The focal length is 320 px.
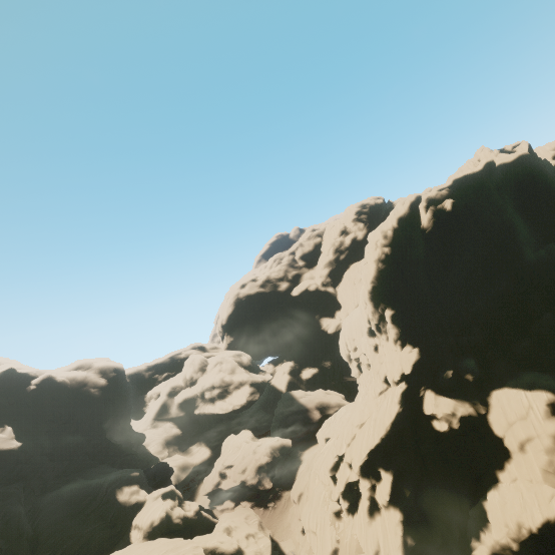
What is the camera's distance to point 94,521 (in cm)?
4938

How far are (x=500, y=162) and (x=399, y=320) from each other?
26206mm

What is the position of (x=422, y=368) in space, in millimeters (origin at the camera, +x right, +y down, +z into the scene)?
(17869, 11028, 39274)

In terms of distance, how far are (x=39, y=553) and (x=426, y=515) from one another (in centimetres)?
4914

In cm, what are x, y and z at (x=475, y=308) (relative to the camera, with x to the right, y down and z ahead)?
(2674, 402, 4249)

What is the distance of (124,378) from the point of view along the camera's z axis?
256 feet

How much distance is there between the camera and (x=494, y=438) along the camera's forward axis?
31.9 meters

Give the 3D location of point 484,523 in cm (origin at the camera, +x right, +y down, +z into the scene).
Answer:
(1886, 2224, 2946)

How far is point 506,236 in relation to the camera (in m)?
38.7

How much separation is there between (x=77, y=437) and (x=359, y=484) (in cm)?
5145

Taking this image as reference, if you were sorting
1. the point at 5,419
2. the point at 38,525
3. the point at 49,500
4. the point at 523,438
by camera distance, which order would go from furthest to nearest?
the point at 5,419, the point at 49,500, the point at 38,525, the point at 523,438

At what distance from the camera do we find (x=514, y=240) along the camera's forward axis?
38.8 m

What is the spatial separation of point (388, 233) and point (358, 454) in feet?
89.8

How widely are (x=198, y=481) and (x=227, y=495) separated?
17456 millimetres

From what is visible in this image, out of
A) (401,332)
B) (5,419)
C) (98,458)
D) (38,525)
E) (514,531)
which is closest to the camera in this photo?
(514,531)

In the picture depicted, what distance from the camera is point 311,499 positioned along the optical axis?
49615mm

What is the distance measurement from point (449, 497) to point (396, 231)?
2963 cm

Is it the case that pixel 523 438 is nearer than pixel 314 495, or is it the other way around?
pixel 523 438

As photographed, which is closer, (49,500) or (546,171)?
(546,171)

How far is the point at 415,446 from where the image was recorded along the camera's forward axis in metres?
36.1

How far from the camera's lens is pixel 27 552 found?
44219 mm

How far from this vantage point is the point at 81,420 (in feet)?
216

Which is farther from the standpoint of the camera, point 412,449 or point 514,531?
point 412,449
